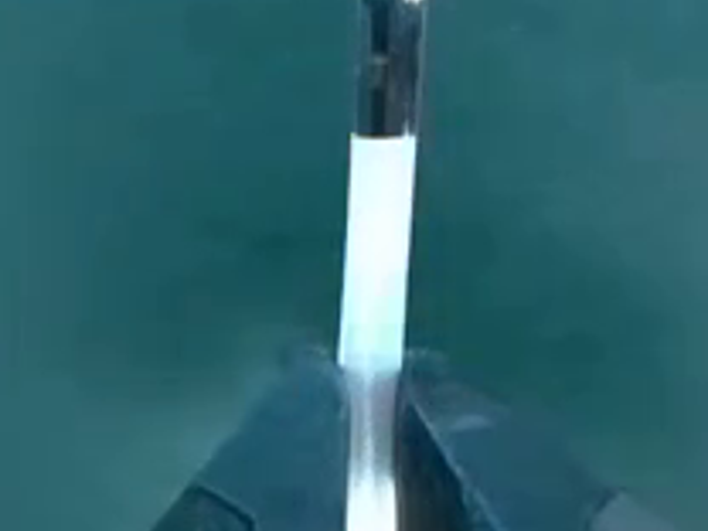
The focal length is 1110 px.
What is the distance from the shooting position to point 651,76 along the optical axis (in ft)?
0.71

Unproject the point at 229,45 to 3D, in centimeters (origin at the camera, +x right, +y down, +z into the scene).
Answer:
(-2.6, -4.5, 22.2)

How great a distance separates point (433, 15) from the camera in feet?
0.72

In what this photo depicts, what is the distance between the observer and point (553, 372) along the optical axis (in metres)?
0.22

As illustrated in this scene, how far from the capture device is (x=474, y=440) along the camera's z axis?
0.272ft

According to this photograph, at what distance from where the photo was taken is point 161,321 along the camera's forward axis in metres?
0.23

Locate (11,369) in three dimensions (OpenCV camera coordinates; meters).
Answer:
(-0.073, 0.022, 0.229)

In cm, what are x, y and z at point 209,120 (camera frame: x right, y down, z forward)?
(-3.0, -3.0, 22.3)

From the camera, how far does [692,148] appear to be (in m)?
0.22

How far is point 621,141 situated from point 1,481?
0.476 feet

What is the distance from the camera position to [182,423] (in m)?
0.23

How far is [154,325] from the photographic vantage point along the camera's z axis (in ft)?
0.74

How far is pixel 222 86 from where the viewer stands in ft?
0.73
